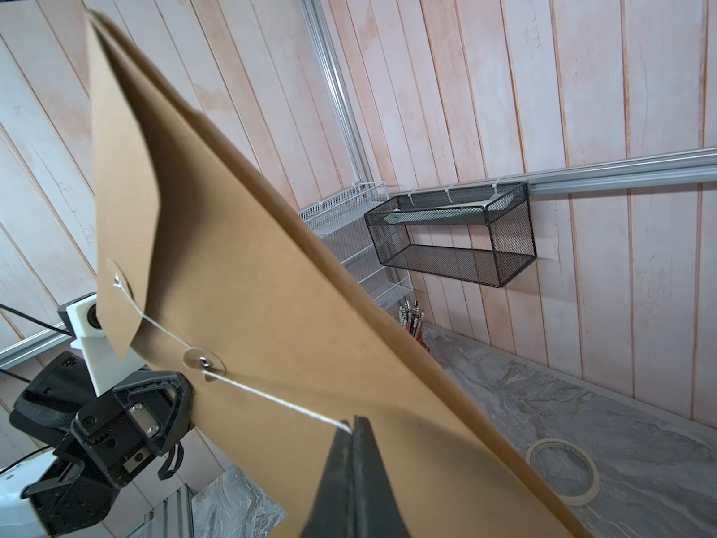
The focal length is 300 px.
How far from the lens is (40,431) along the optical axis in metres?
0.29

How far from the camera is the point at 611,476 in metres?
0.43

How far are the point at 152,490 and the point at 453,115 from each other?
1.00 m

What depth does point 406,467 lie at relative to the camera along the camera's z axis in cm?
11.2

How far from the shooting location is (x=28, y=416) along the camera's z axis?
278mm

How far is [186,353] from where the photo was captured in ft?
0.58

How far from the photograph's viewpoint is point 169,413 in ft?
0.79

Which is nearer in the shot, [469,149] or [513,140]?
[513,140]

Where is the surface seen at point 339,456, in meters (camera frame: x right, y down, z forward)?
(-0.005, 0.044, 0.077)

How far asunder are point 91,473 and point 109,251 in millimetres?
285

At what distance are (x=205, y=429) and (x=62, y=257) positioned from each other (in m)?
0.57

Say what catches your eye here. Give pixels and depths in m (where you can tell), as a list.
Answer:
- button (203, 360): 0.166 m
- tape roll (565, 470): 0.463 m
- taut string (269, 397)

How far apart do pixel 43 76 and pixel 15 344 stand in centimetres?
45.5

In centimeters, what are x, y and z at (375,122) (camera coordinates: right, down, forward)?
(4.5, -35.7, 77.9)

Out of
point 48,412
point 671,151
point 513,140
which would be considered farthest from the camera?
point 513,140

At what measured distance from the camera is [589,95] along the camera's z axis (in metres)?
0.43

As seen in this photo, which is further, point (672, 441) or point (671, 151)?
point (672, 441)

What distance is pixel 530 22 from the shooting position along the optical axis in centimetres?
44.5
